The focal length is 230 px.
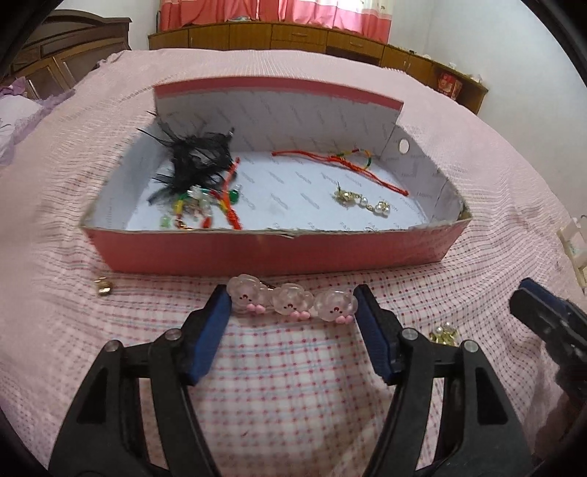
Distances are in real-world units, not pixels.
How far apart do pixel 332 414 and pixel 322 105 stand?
25.5 cm

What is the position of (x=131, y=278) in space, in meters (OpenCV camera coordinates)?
(-0.107, 0.029, 0.123)

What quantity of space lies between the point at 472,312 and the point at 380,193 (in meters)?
0.145

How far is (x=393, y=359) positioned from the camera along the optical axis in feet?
0.210

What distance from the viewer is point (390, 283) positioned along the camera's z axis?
144 mm

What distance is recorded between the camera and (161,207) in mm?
168

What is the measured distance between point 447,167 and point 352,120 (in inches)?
6.94

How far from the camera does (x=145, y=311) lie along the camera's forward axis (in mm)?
109

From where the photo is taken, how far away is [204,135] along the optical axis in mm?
180

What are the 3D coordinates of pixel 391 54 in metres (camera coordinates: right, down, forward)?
(1.017, -1.817, 1.546)

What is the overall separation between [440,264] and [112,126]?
486 mm

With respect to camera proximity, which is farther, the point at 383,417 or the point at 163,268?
the point at 163,268

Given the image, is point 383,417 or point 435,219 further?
point 435,219

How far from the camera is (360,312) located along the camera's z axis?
103mm

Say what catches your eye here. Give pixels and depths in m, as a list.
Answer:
- gold earring (103, 286): 0.114 m
- red cardboard box (272, 253): 0.117 m
- pearl earring (361, 201): 0.192 m

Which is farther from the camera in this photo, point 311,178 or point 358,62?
point 358,62

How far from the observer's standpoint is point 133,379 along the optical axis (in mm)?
56

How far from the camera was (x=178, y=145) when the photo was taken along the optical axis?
0.532ft
